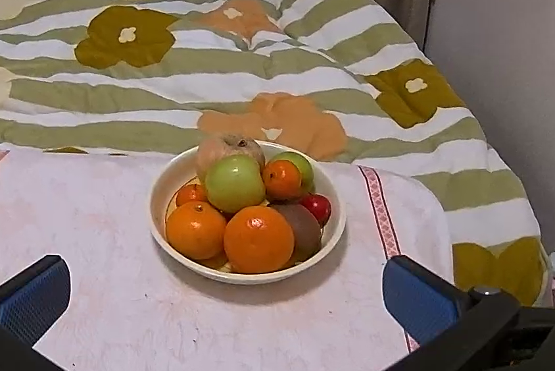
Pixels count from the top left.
Q1. With zero at the image's left edge, would a horizontal ruler reading at the green apple located at (231, 180) exceed one at the reddish apple located at (315, 203)?
A1. no

Q2. If the arm must grab whichever item is horizontally nearer the left edge of the image, which does it take, the green apple located at (231, 180) or the reddish apple located at (315, 203)?
A2. the green apple

